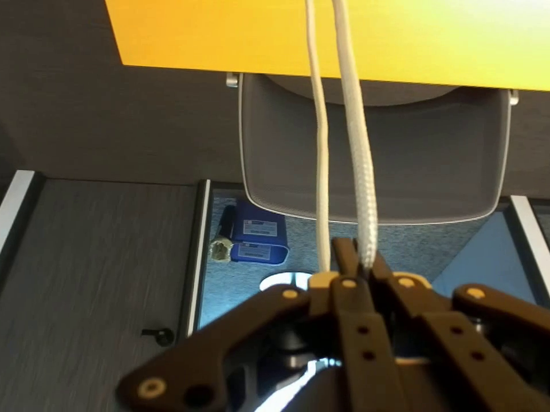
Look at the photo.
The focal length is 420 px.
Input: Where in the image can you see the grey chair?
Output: (x=425, y=159)
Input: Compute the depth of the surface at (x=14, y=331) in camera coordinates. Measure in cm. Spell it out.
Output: two hundred four centimetres
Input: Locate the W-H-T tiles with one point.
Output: no W-H-T tiles in this image
